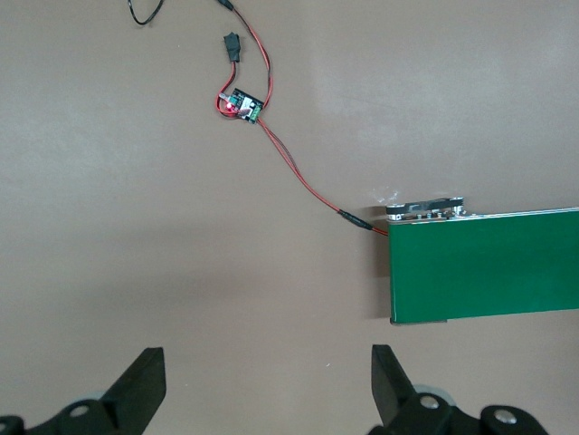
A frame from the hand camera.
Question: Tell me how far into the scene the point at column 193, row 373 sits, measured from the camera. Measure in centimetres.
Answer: 61cm

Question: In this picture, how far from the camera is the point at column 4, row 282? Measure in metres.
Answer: 0.58m

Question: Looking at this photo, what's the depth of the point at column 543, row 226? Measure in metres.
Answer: 0.49m

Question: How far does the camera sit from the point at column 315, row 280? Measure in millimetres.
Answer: 579mm

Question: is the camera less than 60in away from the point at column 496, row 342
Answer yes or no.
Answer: yes

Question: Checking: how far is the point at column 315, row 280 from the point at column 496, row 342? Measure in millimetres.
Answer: 332mm

